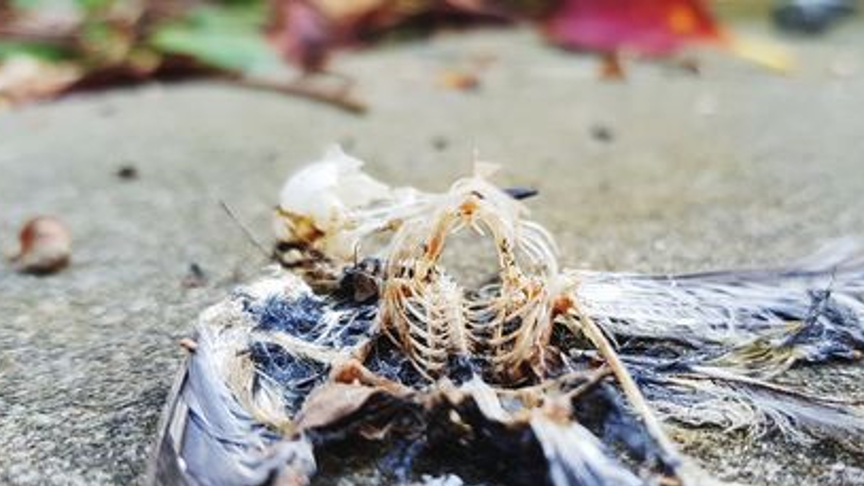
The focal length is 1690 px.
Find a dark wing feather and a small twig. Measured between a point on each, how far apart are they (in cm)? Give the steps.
Dark wing feather: pixel (786, 304), depth ~ 28.7 cm
Small twig: pixel (302, 92), depth ~ 49.2 cm
Offset in the image plane ~ 12.3 cm
Depth offset = 49.2 - 28.7 = 20.5 cm
Straight-line distance = sqrt(offset in the image plane**2 + depth offset**2) = sqrt(12.3**2 + 20.5**2) = 23.9 cm
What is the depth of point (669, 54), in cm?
57.1
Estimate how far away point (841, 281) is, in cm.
29.5
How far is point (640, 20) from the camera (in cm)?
57.8
